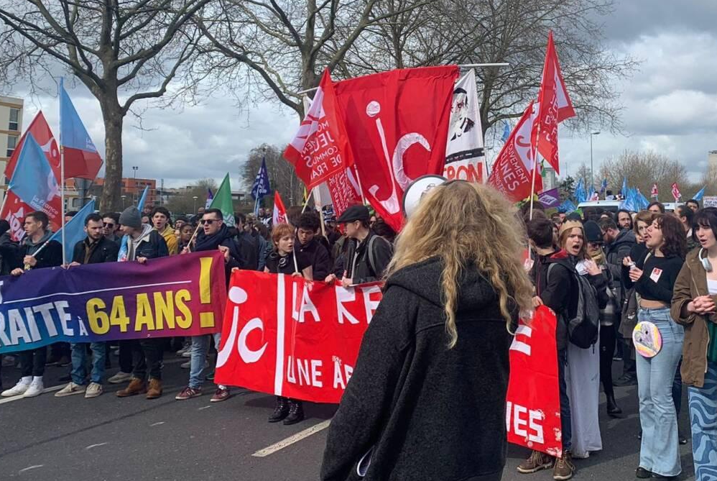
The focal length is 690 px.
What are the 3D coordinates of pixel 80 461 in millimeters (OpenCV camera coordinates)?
(-2111, 1677, 5209)

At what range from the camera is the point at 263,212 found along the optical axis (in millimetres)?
21572

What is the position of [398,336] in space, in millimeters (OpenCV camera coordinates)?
(114, 274, 1989)

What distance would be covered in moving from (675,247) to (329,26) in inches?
539

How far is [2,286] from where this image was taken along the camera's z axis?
7.59m

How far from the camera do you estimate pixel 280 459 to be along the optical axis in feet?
17.1

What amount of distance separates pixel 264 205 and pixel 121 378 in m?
23.6

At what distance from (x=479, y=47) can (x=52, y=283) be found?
14.2 meters

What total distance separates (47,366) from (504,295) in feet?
27.2

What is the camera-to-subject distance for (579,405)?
518 centimetres

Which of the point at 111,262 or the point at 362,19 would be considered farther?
the point at 362,19

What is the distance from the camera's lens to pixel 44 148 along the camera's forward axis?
887 centimetres

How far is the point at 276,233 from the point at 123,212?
199 cm

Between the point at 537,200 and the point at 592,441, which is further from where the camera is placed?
the point at 537,200

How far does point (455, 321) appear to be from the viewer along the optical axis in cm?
201

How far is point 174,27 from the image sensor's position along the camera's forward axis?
14.7m

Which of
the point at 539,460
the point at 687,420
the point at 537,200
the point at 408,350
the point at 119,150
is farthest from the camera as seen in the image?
the point at 119,150

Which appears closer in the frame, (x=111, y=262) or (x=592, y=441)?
(x=592, y=441)

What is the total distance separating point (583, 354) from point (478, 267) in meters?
3.50

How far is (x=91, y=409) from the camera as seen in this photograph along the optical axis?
266 inches

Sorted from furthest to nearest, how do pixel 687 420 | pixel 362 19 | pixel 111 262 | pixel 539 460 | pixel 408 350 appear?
pixel 362 19 → pixel 111 262 → pixel 687 420 → pixel 539 460 → pixel 408 350

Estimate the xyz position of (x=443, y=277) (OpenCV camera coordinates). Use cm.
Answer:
(25, 11, 201)

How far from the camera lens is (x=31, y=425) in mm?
6197
